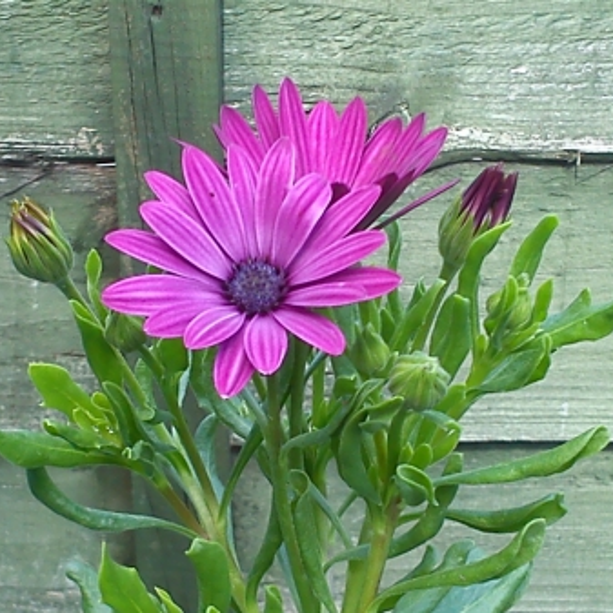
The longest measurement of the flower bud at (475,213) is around 1.0 in.
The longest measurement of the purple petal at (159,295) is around 1.0 in.
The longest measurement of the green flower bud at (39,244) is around 0.9 in.
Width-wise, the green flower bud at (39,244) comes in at 0.5 in.
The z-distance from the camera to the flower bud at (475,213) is 12.6 in.
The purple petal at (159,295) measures 0.3 in across.
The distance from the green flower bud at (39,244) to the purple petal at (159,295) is 2.1 in.
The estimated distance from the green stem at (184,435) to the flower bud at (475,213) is 3.5 in.
